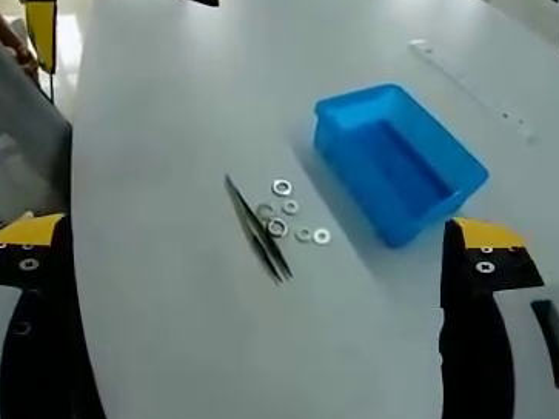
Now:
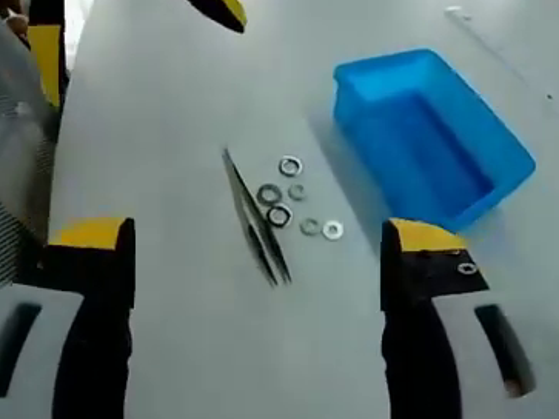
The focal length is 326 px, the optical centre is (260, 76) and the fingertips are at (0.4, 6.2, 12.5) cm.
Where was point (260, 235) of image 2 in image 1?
[264, 243]
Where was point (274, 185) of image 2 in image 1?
[270, 204]
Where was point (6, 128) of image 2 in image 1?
[23, 160]
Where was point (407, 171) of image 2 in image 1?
[379, 186]
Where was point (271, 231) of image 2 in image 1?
[272, 240]
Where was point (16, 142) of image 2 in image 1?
[33, 175]
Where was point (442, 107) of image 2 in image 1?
[406, 131]
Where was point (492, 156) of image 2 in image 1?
[450, 168]
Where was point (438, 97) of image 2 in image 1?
[402, 124]
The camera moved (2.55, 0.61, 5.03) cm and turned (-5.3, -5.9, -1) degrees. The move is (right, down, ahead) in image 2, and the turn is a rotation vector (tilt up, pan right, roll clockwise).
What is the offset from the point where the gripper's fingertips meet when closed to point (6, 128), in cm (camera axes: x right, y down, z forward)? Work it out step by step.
Match in image 1: (23, 160)
Lens distortion: too large to triangulate
Estimated depth ≈ 23.0 cm
Right of the camera ≈ -23.3 cm
Down from the camera ≈ 4.8 cm
Offset = (right, down, depth) - fingertips = (-23.3, 4.8, 23.0) - (0.4, 6.2, 12.5) = (-23.7, -1.4, 10.5) cm
Between the fingers? no
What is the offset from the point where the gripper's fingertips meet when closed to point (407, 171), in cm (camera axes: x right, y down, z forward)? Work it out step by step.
Match in image 1: (379, 186)
Lens distortion: too large to triangulate
Estimated depth ≈ 19.9 cm
Right of the camera ≈ 9.9 cm
Down from the camera ≈ 6.5 cm
Offset = (right, down, depth) - fingertips = (9.9, 6.5, 19.9) - (0.4, 6.2, 12.5) = (9.5, 0.3, 7.4) cm
Between the fingers? no
